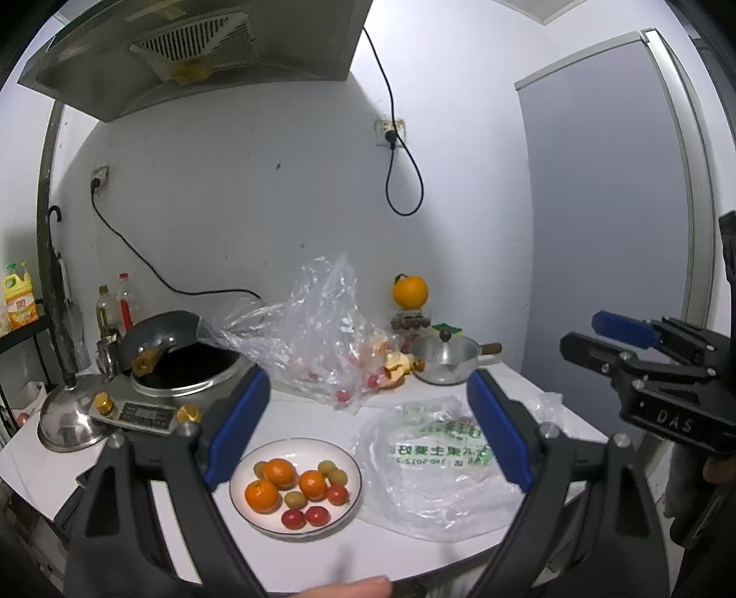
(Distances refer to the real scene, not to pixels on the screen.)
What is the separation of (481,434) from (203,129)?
3.373ft

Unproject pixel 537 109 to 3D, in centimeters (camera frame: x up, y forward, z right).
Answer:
(51.2, 53.2, 46.6)

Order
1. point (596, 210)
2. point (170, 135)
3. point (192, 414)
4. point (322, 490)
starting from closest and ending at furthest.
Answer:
point (322, 490)
point (192, 414)
point (596, 210)
point (170, 135)

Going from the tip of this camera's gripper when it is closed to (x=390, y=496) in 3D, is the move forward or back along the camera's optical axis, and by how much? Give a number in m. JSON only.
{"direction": "forward", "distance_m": 0.153}

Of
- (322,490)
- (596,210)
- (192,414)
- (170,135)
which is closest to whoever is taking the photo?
(322,490)

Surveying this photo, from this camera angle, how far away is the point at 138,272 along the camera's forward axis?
666 mm

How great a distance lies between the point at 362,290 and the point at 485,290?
431 mm

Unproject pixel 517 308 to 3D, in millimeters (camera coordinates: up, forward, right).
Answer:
(-43, 953, 573)

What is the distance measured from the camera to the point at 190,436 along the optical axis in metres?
0.067

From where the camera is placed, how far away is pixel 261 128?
67.1 centimetres

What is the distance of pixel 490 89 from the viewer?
764 millimetres

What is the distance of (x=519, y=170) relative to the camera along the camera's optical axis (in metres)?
0.849

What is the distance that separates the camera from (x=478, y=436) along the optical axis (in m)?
0.399

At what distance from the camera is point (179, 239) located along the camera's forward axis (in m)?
0.686

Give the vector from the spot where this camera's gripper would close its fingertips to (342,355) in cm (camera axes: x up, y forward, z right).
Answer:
(-7.9, 41.2, -4.5)

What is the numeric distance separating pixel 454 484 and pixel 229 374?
16.78 inches

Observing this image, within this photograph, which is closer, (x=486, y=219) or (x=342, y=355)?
(x=342, y=355)

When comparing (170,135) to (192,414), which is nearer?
(192,414)

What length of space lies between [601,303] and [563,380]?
0.798ft

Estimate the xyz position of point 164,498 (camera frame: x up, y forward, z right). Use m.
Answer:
(-0.289, 0.244, -0.288)

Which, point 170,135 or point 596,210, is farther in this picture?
point 170,135

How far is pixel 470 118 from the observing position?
0.777 m

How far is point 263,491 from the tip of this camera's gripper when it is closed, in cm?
26.9

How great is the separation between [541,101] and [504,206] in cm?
41.5

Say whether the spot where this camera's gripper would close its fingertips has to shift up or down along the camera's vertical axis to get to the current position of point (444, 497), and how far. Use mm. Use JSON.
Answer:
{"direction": "down", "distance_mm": 226}

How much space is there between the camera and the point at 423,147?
0.773 metres

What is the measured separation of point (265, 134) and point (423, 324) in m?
0.708
